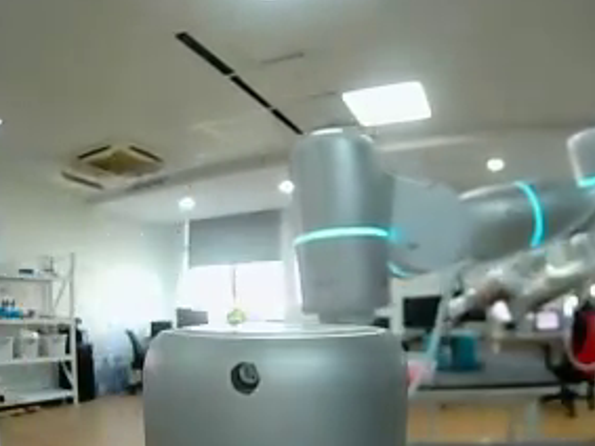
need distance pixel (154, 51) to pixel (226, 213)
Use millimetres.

3311

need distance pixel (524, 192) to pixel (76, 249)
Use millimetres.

5366

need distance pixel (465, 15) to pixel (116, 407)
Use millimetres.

4854

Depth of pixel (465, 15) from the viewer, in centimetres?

228.1

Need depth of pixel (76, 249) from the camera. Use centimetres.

500.3

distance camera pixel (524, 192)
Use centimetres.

58.7

